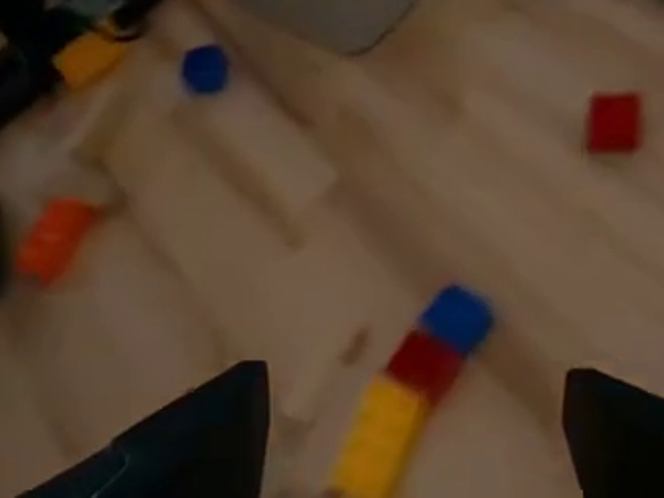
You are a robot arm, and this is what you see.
- For the blue brick at 452,320, what's the left/right correction for the gripper, in centimeters?
- 4.1 cm to the right.
- Which side would I find the small red brick at 426,363 on relative to my fingers, left or right?
- Right.
